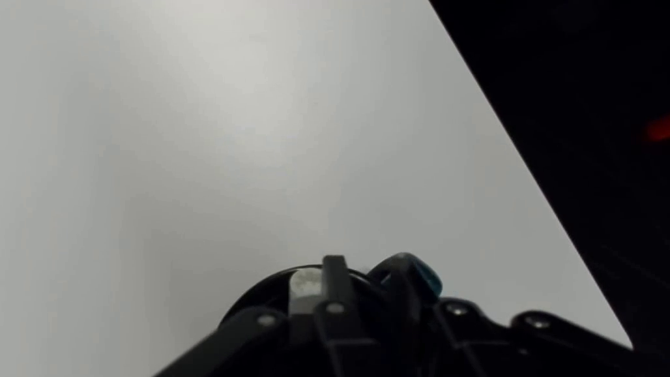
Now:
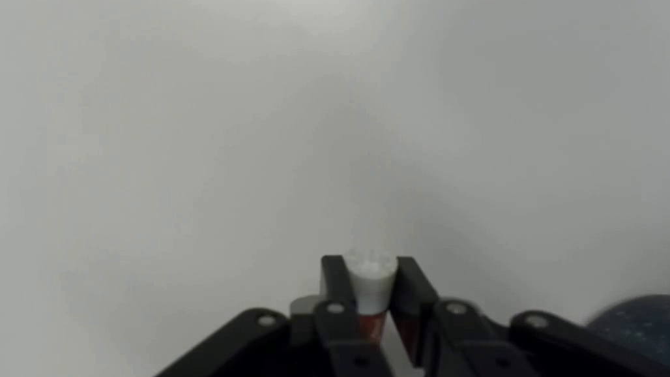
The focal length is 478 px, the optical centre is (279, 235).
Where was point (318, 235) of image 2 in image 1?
[87, 182]
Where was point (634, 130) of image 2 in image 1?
[322, 173]
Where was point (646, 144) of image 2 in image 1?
[329, 185]
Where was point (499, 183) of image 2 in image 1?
[227, 182]
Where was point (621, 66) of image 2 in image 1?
[322, 131]
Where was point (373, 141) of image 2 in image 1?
[149, 129]
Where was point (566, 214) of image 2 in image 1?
[266, 216]
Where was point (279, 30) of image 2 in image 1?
[110, 42]
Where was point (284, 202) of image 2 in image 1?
[71, 151]
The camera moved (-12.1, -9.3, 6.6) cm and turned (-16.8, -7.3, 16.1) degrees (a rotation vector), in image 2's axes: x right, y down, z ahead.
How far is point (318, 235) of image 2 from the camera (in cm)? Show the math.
In image 1: (87, 182)
Lens distortion: small
Corrected for the turn = (87, 182) rotated by (16.8, 7.3, -16.1) degrees = (118, 89)
Parallax in x = 118 - 318 = -200 px
Pixels from centre = 118 - 279 = -161 px
Depth = (focal length · move right - pixels from centre · move ahead) / parallax = (478 · (-12.1) - (-161) · 6.6) / (-200) = (-5783.8 - (-1062.6)) / (-200) = -4721.2 / (-200) = 23.6 cm
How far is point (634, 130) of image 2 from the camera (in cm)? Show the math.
In image 1: (322, 173)
Lens distortion: small
Corrected for the turn = (322, 173) rotated by (16.8, 7.3, -16.1) degrees = (349, -1)
Parallax in x = 349 - 634 = -285 px
Pixels from centre = 349 - 279 = 70 px
Depth = (focal length · move right - pixels from centre · move ahead) / parallax = (478 · (-12.1) - 70 · 6.6) / (-285) = (-5783.8 - 462) / (-285) = -6245.8 / (-285) = 21.9 cm
